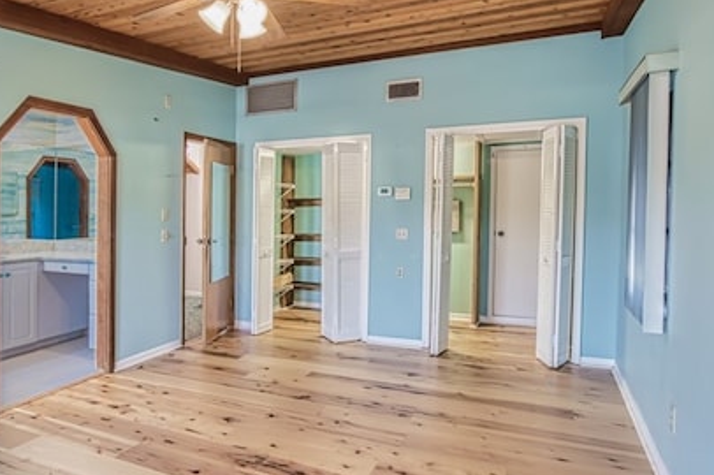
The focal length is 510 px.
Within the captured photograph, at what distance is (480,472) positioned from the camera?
9.04 feet

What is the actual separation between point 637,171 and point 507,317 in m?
3.42

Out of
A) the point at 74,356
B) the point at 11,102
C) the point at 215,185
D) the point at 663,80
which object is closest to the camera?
the point at 663,80

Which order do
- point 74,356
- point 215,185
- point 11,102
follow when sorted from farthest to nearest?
point 215,185 → point 74,356 → point 11,102

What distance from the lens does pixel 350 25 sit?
4047 millimetres

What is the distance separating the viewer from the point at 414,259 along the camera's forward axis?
16.5 ft

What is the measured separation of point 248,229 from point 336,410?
2714 millimetres

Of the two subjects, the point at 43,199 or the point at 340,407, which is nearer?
the point at 340,407

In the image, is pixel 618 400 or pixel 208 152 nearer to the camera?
pixel 618 400

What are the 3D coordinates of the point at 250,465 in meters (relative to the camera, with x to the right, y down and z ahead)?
(-0.59, 1.24, 2.74)

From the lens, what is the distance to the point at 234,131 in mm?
5620

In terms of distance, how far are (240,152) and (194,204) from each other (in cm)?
221

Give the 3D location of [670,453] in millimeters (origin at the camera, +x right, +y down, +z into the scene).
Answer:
(1519, 1047, 2580)

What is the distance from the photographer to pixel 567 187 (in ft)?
14.6

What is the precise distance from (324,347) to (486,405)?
190 cm

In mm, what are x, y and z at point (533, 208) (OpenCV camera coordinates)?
(2047, -342, 6052)

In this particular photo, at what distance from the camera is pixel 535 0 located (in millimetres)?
3668

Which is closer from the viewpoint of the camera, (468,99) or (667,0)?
(667,0)

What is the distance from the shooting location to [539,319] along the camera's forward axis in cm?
481

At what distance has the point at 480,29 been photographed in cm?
427

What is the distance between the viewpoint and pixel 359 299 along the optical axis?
17.4ft

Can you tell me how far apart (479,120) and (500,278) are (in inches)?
88.8

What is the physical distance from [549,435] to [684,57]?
7.31 feet
